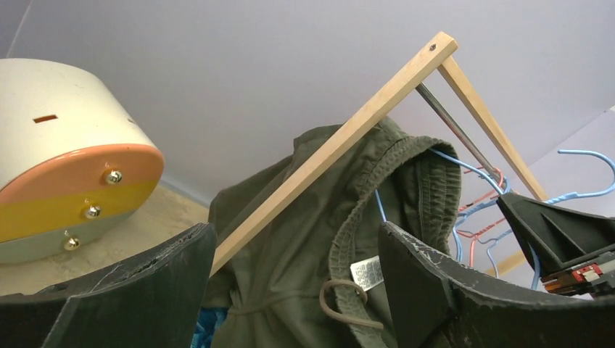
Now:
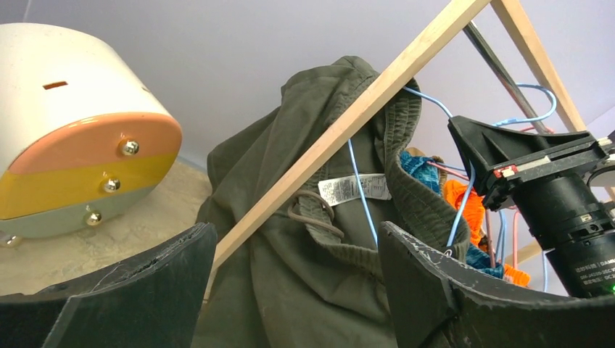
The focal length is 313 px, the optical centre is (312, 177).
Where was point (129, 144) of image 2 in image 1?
[113, 174]
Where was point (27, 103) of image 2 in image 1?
[16, 135]
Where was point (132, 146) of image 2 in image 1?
[116, 175]
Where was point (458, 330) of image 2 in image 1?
on the gripper
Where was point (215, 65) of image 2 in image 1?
[198, 95]
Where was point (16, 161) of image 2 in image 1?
[2, 191]
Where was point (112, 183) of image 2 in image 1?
[94, 210]
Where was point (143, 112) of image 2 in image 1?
[128, 144]
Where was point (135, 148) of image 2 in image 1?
[119, 177]
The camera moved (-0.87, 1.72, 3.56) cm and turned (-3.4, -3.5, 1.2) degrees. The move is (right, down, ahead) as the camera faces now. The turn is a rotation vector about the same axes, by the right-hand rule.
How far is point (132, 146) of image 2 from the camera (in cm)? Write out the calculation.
In image 1: (116, 175)
Lens distortion: small
With the camera's turn undone = (116, 175) rotated by (3.4, 3.5, -1.2) degrees = (141, 161)
Parallax in y = 161 - 146 = 15 px
Pixels from centre = 161 - 177 = -16 px
Depth = (focal length * move down - pixels from centre * move ahead) / parallax = (313 * 1.72 - (-16) * 3.56) / 15 = (538.36 - (-56.96)) / 15 = 595.32 / 15 = 39.7 cm
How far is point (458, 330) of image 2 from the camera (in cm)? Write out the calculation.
In image 1: it moves with the camera, so can't triangulate
Depth ~ 6.8 cm
